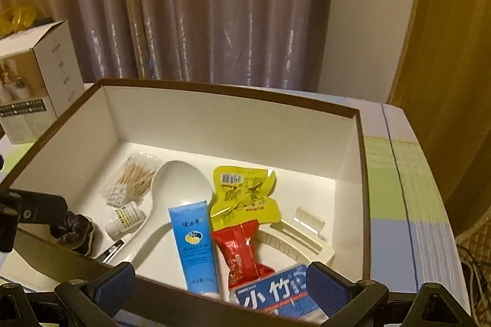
Prompt: Laying a cloth over one half of the frame, right or left, which half leaves the small white bottle @ column 126, row 217 uncovered?
Response: Right

Prompt: If the small white bottle @ column 126, row 217 is dragged toward the yellow pouch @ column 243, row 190, which side of the small white bottle @ column 126, row 217 leads, right or left?
Response: Right

